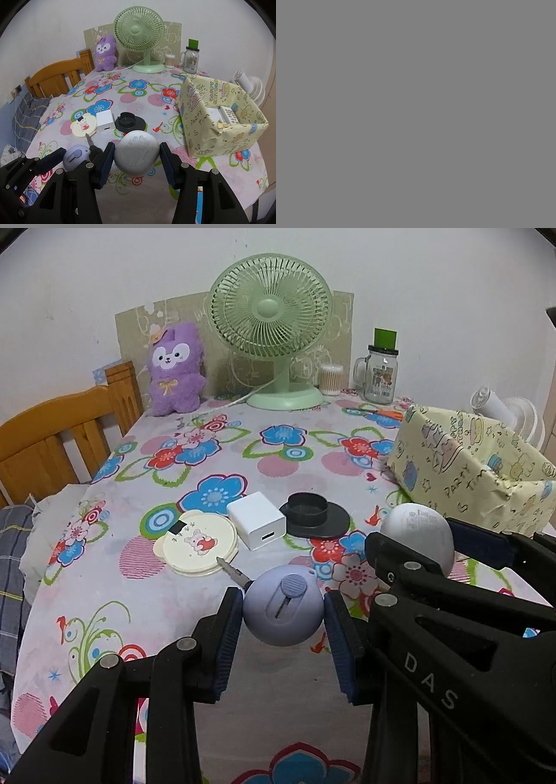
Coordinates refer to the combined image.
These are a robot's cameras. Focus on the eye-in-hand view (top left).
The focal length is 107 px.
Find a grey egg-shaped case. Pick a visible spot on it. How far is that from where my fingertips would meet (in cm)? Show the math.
Where the fingertips would meet: at (138, 147), depth ≈ 12.9 cm
Grey egg-shaped case: at (136, 153), depth ≈ 10.1 cm
Ahead = object depth − fingertip depth = 10.1 − 12.9 = -2.8 cm
Right of the fingertips ≈ -0.2 cm
Down from the fingertips ≈ -0.1 cm
Total distance = √(ahead² + right² + down²) = √((-2.8)² + (-0.2)² + (-0.1)²) = 2.8 cm
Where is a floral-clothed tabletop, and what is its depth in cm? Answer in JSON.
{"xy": [138, 96], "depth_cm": 32.2}
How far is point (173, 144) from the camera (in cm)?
19.8
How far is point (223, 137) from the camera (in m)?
0.105
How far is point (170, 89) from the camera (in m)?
0.352
